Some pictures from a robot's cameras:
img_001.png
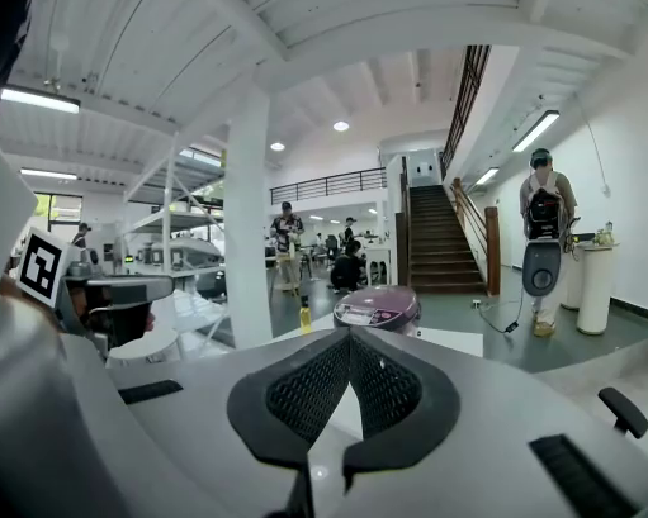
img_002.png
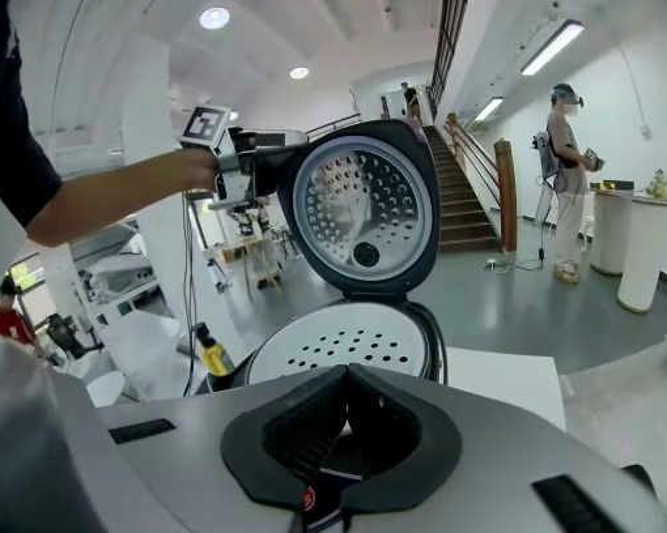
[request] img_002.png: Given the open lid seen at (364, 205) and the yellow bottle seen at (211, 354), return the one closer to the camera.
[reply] open lid
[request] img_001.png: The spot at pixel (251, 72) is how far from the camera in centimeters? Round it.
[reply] 127
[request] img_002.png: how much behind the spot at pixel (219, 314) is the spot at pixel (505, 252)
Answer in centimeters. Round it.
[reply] 67
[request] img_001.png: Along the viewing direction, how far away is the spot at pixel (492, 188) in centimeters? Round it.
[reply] 375
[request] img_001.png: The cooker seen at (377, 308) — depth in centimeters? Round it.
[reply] 54
